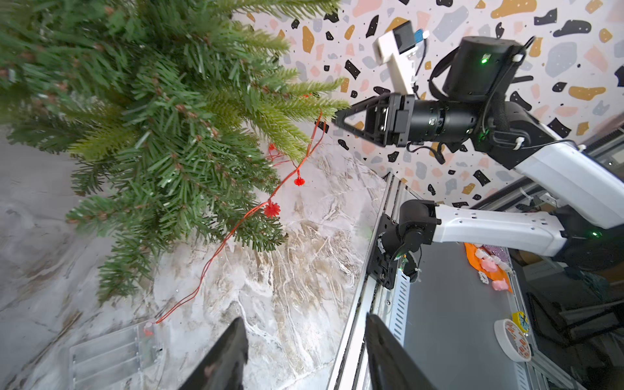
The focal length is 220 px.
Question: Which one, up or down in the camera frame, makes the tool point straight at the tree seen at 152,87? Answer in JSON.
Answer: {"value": "up"}

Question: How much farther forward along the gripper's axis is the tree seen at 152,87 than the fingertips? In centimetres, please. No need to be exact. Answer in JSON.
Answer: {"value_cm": 9}

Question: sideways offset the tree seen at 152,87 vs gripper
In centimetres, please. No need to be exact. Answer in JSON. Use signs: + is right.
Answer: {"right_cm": -10}

